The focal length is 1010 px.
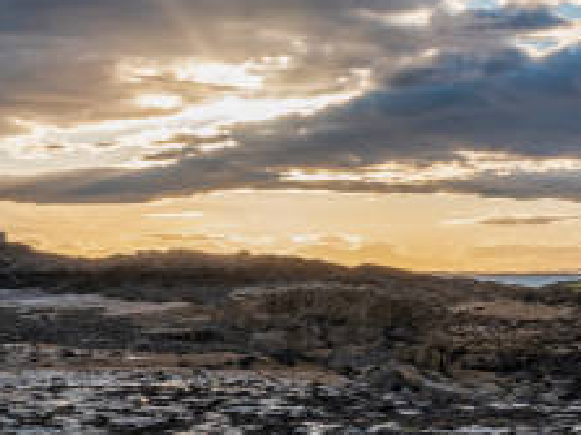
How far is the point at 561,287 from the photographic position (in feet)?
151

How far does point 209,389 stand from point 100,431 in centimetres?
445

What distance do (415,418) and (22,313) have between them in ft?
95.4

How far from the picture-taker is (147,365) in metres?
21.6

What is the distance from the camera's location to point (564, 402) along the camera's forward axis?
56.0 ft

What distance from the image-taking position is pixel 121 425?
46.4 ft

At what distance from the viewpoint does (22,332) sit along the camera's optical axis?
30.9 metres

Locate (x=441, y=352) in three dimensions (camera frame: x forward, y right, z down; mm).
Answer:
(22526, 3441, 3082)

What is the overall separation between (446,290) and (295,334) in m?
23.8

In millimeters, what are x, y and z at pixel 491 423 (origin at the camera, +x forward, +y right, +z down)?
(14797, 3031, 3102)

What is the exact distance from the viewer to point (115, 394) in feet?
56.7

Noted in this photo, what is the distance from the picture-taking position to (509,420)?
15.0 metres

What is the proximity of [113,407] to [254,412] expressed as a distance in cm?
223

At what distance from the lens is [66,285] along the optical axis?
63423 mm

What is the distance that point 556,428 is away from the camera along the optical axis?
14.3 m

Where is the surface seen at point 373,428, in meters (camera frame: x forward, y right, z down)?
(14.27, 1.21, 3.05)
